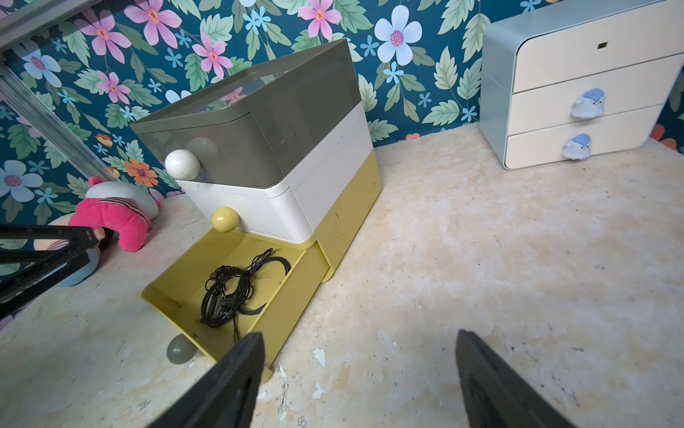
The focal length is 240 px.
I want to know how far the drawer at (621, 131) is from the camera. (Unit: centimeters) A rough figure will do. 32 cm
How far does the hand need to go straight ahead to be even with the yellow ball knob at (224, 217)? (Unit: centimeters) A rough figure will do. 18 cm
how much do we shift the wrist sideways to center the fingers on the drawer at (621, 131)
(Unit: centimeters) A rough figure will do. 35 cm to the right
Should the gripper go up or down in the onboard camera view so it's aimed squarely at the drawer at (621, 131)? up
what sideways move puts the gripper in line with the yellow ball knob at (224, 217)? (Unit: centimeters) A rough figure will do. 15 cm to the left
